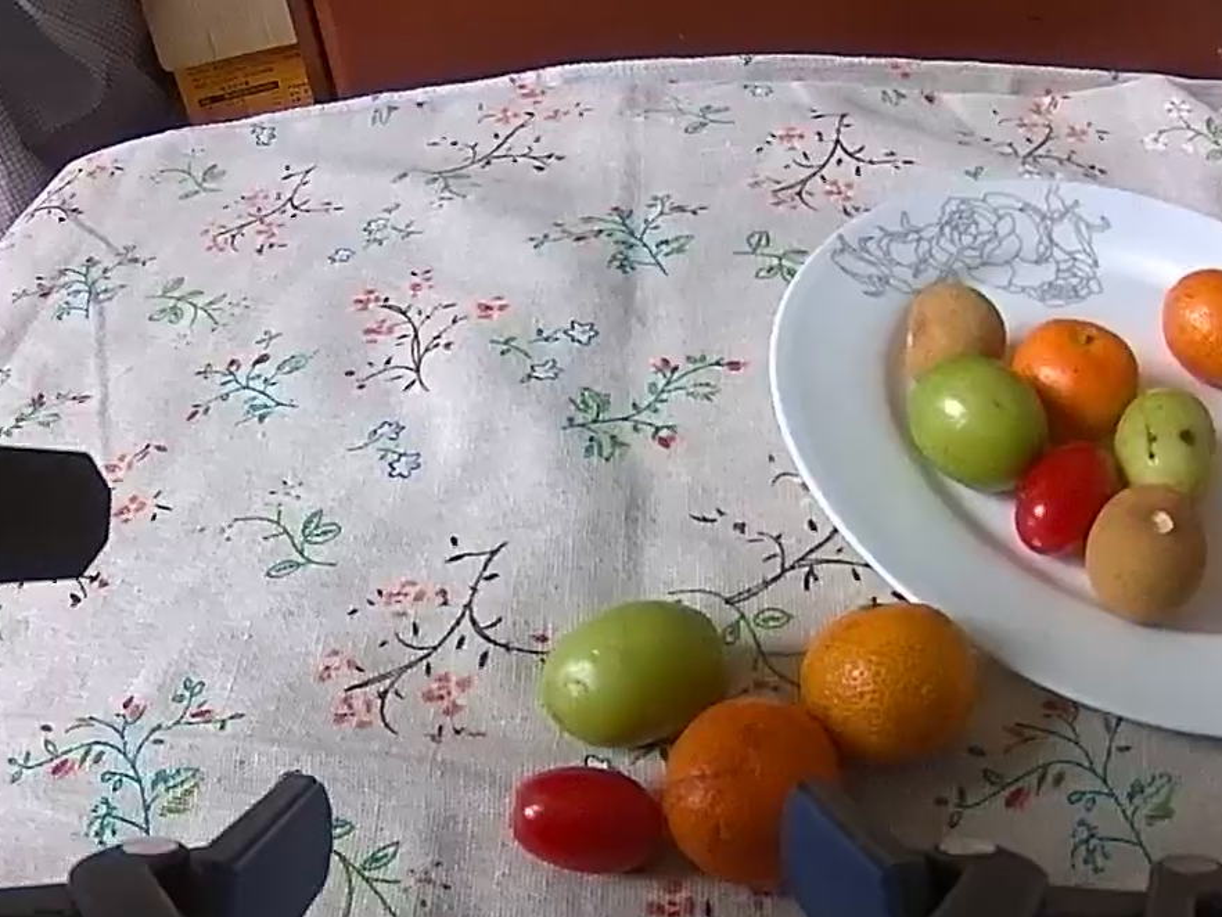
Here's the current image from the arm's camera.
<question>If this photo were flipped horizontally, which side would the white oval plate at (859, 345) be on, right or left?</question>
<answer>left</answer>
<question>If the image were mirrored left to right before planning, on which side, left or right, would the white oval plate at (859, 345) appear?</question>
<answer>left</answer>
